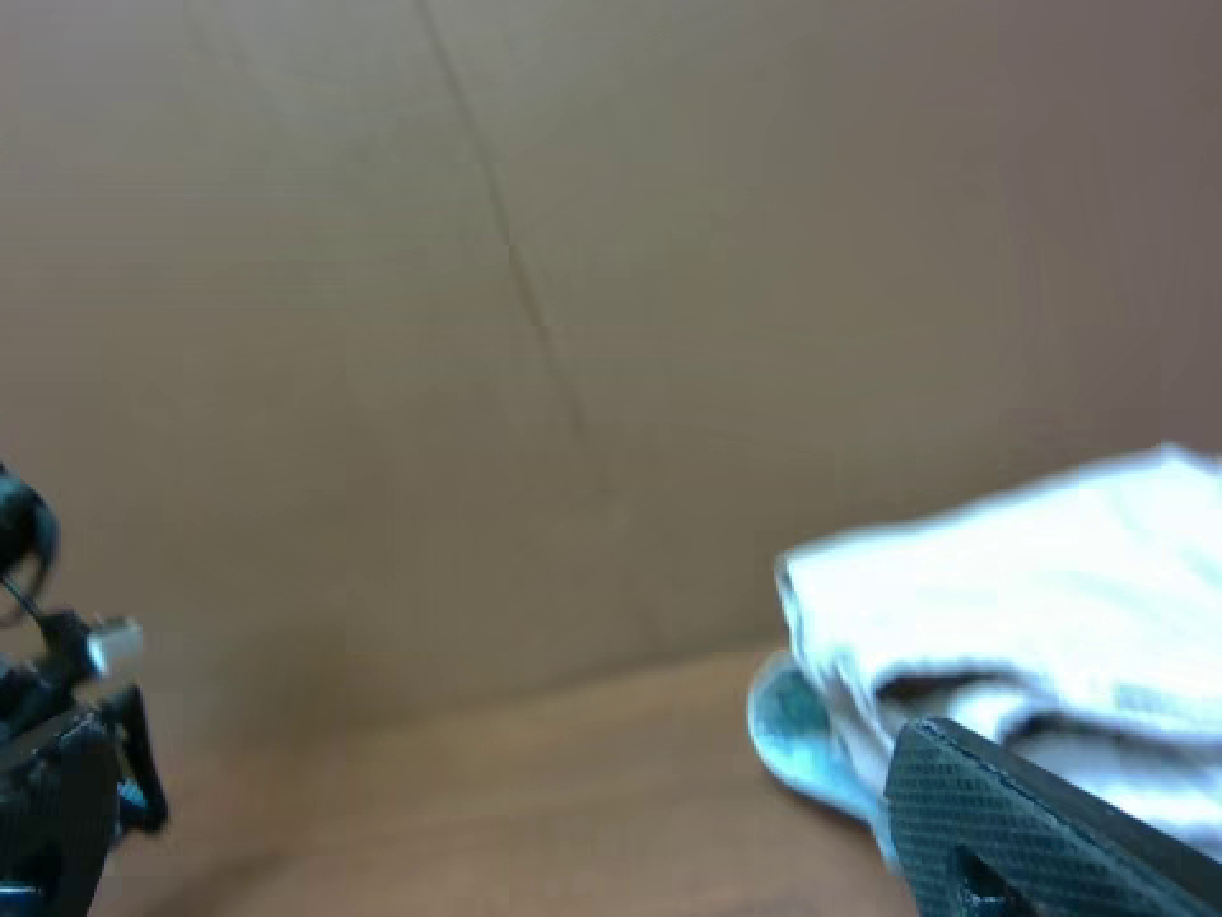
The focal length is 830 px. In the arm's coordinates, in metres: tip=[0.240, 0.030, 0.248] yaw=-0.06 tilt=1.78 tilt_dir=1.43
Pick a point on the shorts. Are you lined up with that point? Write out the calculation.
Shorts: at (1073, 625)
Going straight down, the gripper lands: below the image
Offset right in the image ≈ 0.220 m
Offset up in the image ≈ 0.289 m
Image right, in the arm's axes = (cos(yaw), sin(yaw)) = (cos(-0.06), sin(-0.06)) = (0.998, -0.060)
Image up, in the arm's axes = (-sin(yaw), cos(yaw)) = (0.060, 0.998)
Move = offset right × image right + offset up × image up = 0.220 × (0.998, -0.060) + 0.289 × (0.060, 0.998) = (0.237, 0.275) m
Target = tip + move = (0.240, 0.030) + (0.237, 0.275) = (0.477, 0.305) m
Distance to move = √(0.237² + 0.275²) = 0.363 m
Lined up (within 0.02 m)? 0.363 ≥ 0.02, so no
